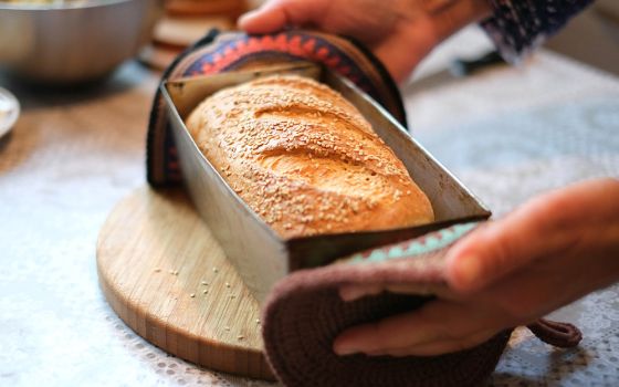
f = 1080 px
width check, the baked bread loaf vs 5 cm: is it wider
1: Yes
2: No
1
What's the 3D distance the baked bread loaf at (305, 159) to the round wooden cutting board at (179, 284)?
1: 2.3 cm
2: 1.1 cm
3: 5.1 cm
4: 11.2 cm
4
